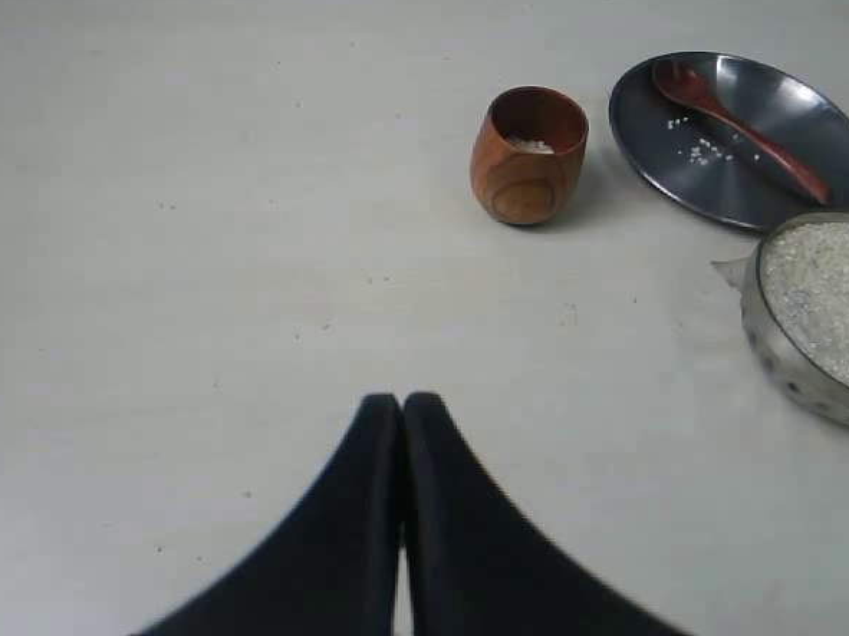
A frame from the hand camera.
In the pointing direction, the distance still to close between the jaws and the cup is three hundred forty-four millimetres.
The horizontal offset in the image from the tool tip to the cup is eighty-four millimetres to the right.
